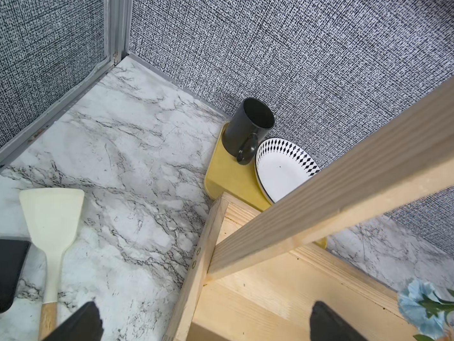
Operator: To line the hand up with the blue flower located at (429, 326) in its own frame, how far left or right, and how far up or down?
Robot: Shift 0.313 m to the right and 0.200 m down.
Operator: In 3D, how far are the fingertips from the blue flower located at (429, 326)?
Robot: 0.390 m in a straight line.
